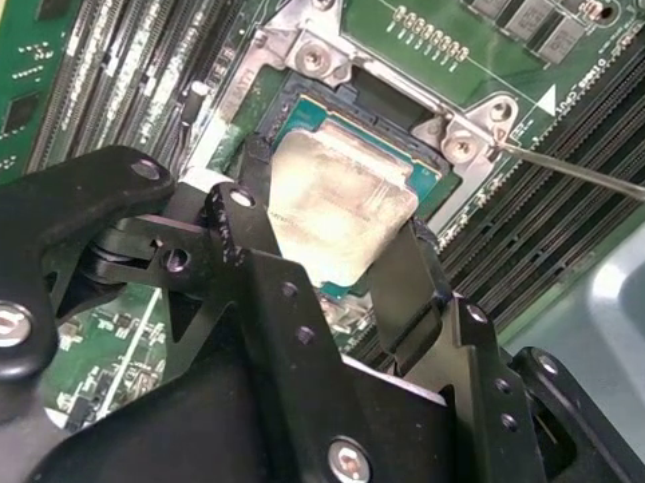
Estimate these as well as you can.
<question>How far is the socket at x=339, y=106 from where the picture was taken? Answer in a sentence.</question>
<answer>The depth of the socket at x=339, y=106 is 13.8 centimetres.</answer>
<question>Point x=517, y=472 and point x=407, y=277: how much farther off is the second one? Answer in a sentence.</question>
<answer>The distance from the camera to point x=407, y=277 exceeds that to point x=517, y=472 by 6.3 centimetres.</answer>
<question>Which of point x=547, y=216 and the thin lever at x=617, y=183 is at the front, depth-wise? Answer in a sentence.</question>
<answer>In this photo, of point x=547, y=216 and the thin lever at x=617, y=183, the one closer to the camera is the thin lever at x=617, y=183.</answer>
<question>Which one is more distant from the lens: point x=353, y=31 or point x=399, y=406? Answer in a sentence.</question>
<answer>Between point x=353, y=31 and point x=399, y=406, the object deeper in the scene is point x=353, y=31.</answer>
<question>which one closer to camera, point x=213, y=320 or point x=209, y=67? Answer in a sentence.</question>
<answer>Of point x=213, y=320 and point x=209, y=67, the shallower in depth is point x=213, y=320.</answer>
